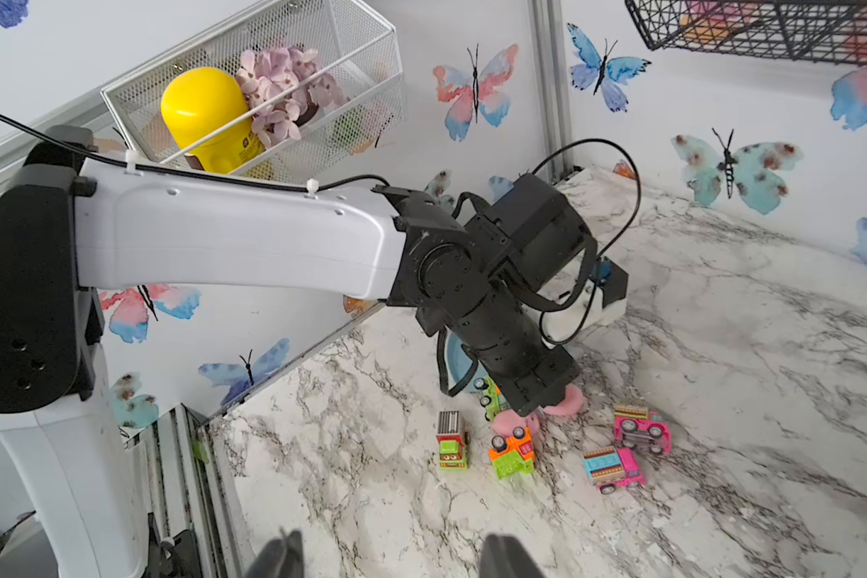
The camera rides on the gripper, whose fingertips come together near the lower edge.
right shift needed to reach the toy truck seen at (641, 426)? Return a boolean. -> true
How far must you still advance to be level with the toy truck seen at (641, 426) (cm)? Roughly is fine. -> 29 cm
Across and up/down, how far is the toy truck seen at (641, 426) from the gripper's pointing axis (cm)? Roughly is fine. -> right: 24 cm, down: 21 cm
